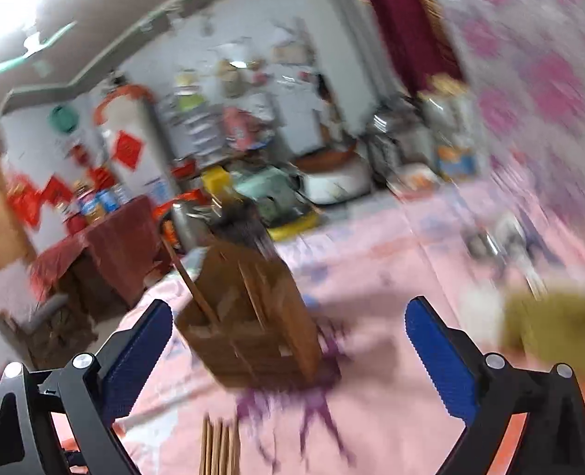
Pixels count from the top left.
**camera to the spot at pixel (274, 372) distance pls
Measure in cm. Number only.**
31.3

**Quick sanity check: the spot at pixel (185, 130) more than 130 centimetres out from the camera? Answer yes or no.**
yes

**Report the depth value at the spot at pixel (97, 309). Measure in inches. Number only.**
80.7

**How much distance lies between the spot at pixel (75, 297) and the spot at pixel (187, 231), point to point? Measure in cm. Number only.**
156.0

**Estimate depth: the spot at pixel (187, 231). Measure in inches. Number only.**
42.5

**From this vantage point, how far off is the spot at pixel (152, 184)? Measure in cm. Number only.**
238.7

